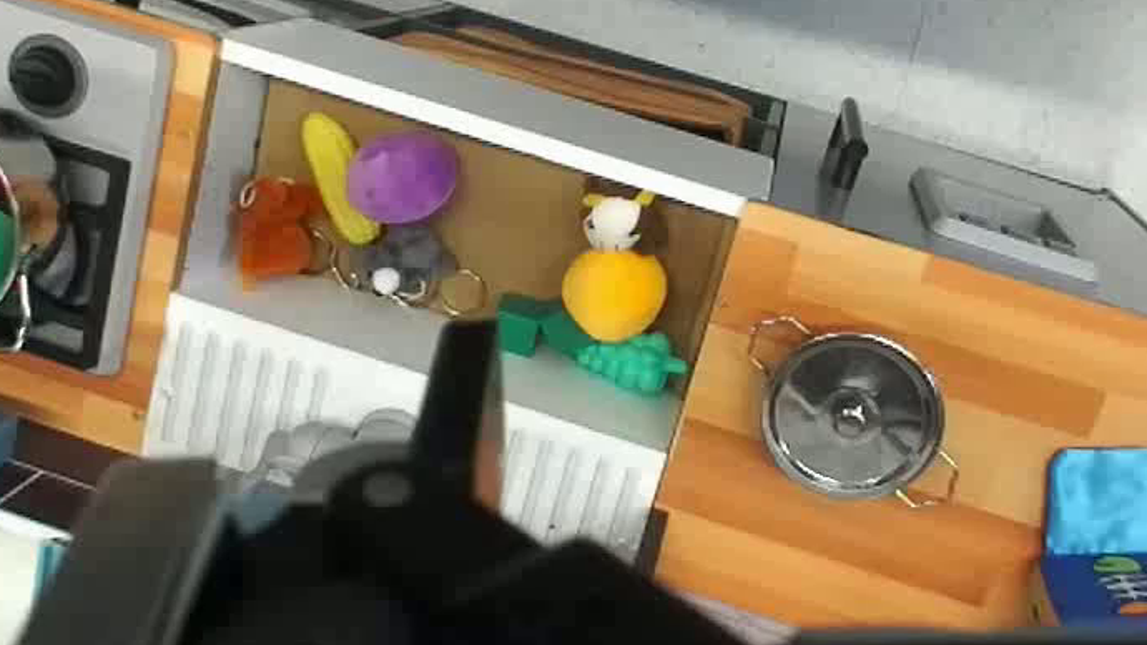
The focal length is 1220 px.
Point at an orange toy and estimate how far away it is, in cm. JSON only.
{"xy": [276, 246], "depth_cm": 78.4}
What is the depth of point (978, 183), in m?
0.996
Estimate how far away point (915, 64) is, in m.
1.180
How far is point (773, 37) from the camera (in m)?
1.194
